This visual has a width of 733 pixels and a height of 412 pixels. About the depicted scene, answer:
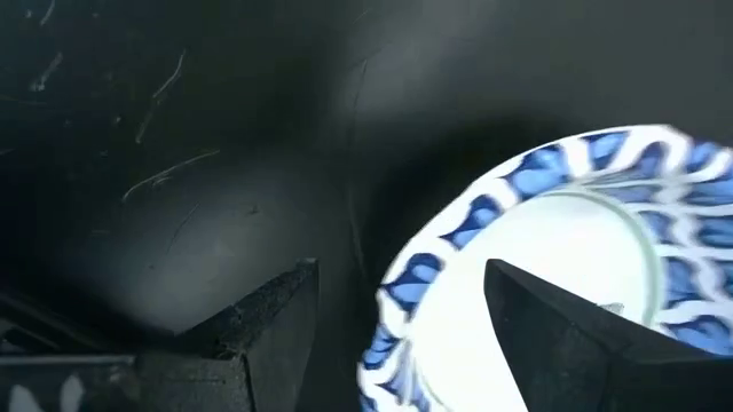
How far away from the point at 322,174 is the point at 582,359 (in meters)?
0.111

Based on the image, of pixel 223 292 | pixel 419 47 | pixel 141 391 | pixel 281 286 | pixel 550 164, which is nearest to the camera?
pixel 141 391

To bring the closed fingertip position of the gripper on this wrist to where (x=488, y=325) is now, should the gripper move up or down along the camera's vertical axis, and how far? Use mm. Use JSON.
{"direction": "down", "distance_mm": 37}

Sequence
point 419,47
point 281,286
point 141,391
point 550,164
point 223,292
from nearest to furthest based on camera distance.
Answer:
point 141,391 → point 281,286 → point 550,164 → point 419,47 → point 223,292

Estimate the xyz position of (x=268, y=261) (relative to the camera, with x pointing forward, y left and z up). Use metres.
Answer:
(0.162, 0.044, -0.023)

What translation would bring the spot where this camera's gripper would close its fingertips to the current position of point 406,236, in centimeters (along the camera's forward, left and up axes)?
(5.8, -0.6, 0.7)

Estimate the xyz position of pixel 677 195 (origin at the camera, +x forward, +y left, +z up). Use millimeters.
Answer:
(142, -119, 6)

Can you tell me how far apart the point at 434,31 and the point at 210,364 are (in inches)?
5.27

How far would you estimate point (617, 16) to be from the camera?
0.478 ft

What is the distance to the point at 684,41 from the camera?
153 millimetres

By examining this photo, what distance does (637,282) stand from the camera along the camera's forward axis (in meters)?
0.184

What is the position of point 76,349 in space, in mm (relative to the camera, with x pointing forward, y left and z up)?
(158, 126, -60)

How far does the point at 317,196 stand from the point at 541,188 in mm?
85

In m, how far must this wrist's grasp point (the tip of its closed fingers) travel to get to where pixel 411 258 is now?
0.016

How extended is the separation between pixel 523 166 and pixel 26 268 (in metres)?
0.193

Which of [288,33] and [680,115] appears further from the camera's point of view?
[680,115]

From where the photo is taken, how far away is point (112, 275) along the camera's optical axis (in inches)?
6.05

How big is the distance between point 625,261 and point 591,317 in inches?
5.45

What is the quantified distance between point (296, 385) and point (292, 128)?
0.307ft

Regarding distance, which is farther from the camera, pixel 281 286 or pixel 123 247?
pixel 123 247

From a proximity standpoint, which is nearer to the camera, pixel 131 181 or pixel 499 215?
pixel 499 215

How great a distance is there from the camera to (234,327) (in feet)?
0.213

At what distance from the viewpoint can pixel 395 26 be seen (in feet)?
0.448

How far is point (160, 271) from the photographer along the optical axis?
0.157 meters

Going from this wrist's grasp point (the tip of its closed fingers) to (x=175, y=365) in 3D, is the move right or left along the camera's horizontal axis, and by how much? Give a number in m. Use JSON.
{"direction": "left", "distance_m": 0.032}

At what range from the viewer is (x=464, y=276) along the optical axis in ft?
0.547

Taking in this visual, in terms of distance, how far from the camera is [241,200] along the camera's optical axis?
151 millimetres
